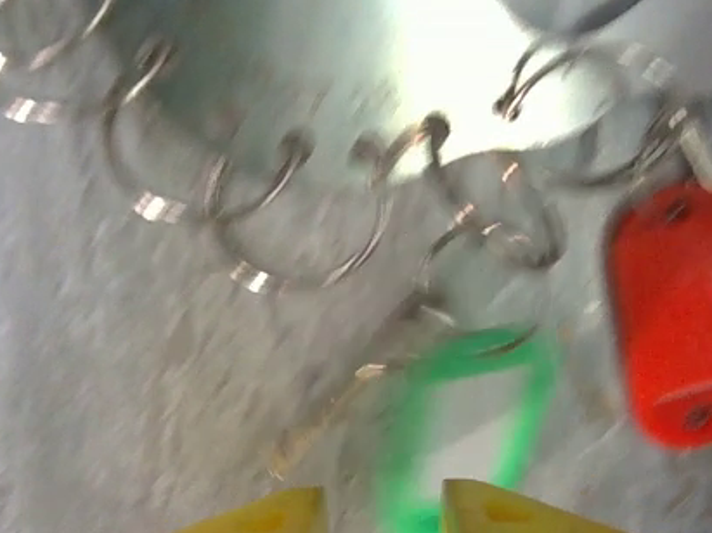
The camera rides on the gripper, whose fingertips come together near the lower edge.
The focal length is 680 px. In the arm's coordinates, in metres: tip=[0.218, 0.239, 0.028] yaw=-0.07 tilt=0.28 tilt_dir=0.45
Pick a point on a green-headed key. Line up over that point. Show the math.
Green-headed key: pixel (397, 449)
Where the gripper would land: (362, 457)
Gap right in the image: about 0.006 m
Gap up in the image: about 0.000 m
Image right, in the arm's axes = (cos(yaw), sin(yaw)) = (cos(-0.07), sin(-0.07)) = (0.998, -0.070)
Image up, in the arm's axes = (-sin(yaw), cos(yaw)) = (0.070, 0.998)
Move = gap right * image right + gap up * image up = 0.006 * (0.998, -0.070) + 0.000 * (0.070, 0.998) = (0.006, 0.000) m
New position = tip + move = (0.218, 0.239) + (0.006, 0.000) = (0.224, 0.239) m
Length of the move = sqrt(0.006^2 + 0.000^2) = 0.006 m
Lined up before the move (within 0.02 m)? 0.006 < 0.02, so yes
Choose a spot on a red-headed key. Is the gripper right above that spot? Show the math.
Red-headed key: pixel (683, 312)
Where the gripper would land: (362, 457)
Gap right in the image: about 0.051 m
Gap up in the image: about 0.022 m
Image right, in the arm's axes = (cos(yaw), sin(yaw)) = (cos(-0.07), sin(-0.07)) = (0.998, -0.070)
Image up, in the arm's axes = (-sin(yaw), cos(yaw)) = (0.070, 0.998)
Move = gap right * image right + gap up * image up = 0.051 * (0.998, -0.070) + 0.022 * (0.070, 0.998) = (0.052, 0.018) m
New position = tip + move = (0.218, 0.239) + (0.052, 0.018) = (0.270, 0.257) m
Length of the move = sqrt(0.052^2 + 0.018^2) = 0.055 m
Lined up (within 0.02 m)? 0.055 >= 0.02, so no
